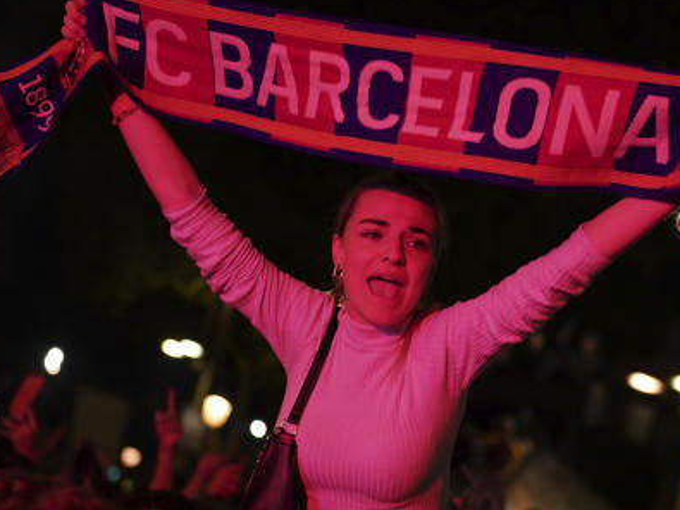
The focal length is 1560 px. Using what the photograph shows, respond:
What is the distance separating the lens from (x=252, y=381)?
29.0 meters

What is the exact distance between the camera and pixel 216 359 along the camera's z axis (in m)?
24.1

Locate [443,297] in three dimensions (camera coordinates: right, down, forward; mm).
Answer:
(1348, 549, 20341)

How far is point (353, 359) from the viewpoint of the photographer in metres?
4.08

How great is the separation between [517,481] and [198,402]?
7.38 metres

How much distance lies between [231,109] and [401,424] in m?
1.20

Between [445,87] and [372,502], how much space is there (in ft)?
4.08

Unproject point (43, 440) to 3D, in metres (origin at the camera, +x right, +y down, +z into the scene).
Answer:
(-1.57, 0.98, 8.36)

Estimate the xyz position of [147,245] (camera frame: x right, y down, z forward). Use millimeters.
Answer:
(-2782, -128, 22899)

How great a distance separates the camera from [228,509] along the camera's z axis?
833 cm

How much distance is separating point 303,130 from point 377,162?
0.25m

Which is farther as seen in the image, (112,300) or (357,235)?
(112,300)

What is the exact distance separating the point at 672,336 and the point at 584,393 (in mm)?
7239

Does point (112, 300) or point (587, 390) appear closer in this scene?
point (112, 300)

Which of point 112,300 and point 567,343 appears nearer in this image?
point 112,300

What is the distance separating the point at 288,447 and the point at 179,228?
653 millimetres

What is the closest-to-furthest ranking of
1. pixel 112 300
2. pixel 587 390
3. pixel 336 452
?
1. pixel 336 452
2. pixel 112 300
3. pixel 587 390

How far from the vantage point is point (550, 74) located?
14.6 ft

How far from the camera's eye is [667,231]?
982 inches

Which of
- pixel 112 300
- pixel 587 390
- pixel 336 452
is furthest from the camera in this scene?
pixel 587 390

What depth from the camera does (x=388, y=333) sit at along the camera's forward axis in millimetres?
4075

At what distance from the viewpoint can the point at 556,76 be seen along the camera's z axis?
14.6 ft

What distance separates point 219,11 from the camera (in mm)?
4585
